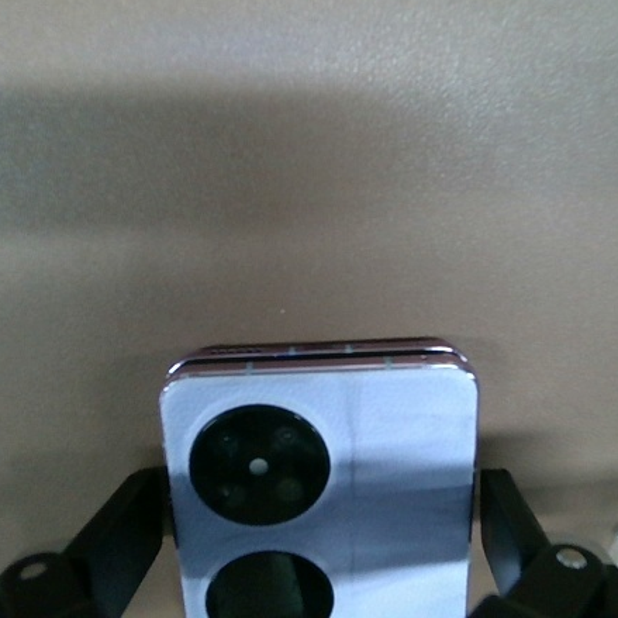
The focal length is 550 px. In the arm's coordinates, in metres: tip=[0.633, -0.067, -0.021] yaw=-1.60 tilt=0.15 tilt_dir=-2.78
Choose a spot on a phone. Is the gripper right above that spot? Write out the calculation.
Phone: at (368, 437)
Where the gripper would land: (320, 480)
Offset right in the image ~ 0.012 m
Offset up in the image ~ 0.031 m
Image right, in the arm's axes = (cos(yaw), sin(yaw)) = (cos(-1.60), sin(-1.60)) = (-0.029, -1.000)
Image up, in the arm's axes = (-sin(yaw), cos(yaw)) = (1.000, -0.029)
Move = offset right * image right + offset up * image up = 0.012 * (-0.029, -1.000) + 0.031 * (1.000, -0.029) = (0.031, -0.013) m
Target = tip + move = (0.633, -0.067) + (0.031, -0.013) = (0.664, -0.080) m
Distance to move = sqrt(0.031**2 + (-0.013)**2) = 0.034 m
Lined up (within 0.02 m)? 0.034 >= 0.02, so no
